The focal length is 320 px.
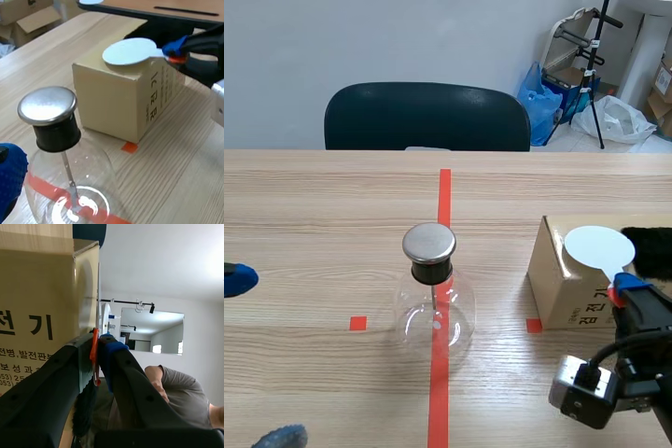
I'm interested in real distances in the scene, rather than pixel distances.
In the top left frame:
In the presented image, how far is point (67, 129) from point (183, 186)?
0.17 metres

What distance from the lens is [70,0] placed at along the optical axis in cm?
190.2

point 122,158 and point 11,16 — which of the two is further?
point 11,16

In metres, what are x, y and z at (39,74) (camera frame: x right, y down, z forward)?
(-0.134, -0.069, 0.606)

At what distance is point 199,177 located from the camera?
0.38 meters

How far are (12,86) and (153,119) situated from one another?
0.892 feet

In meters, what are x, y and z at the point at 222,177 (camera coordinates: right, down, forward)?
(0.134, 0.080, 0.372)

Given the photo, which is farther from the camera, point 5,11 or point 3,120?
point 5,11

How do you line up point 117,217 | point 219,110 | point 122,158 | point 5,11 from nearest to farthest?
point 219,110, point 117,217, point 122,158, point 5,11

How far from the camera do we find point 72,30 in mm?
757

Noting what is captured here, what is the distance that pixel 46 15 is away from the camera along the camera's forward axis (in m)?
2.28

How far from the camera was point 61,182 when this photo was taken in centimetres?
28.5

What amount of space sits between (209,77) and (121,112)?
0.399ft

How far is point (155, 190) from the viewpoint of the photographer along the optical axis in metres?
0.36

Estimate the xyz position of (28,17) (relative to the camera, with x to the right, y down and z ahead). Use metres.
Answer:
(-0.574, -0.650, 2.280)

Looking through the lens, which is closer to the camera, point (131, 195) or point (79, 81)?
point (131, 195)

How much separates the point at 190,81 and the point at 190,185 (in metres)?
0.23

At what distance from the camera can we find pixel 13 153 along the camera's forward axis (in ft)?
0.35

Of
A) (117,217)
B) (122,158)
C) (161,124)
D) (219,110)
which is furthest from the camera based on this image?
(161,124)

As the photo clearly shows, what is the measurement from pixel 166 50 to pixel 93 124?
0.15 metres

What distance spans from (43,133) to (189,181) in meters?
0.20

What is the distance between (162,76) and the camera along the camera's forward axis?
44.3 cm

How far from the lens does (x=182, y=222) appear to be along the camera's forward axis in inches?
12.86
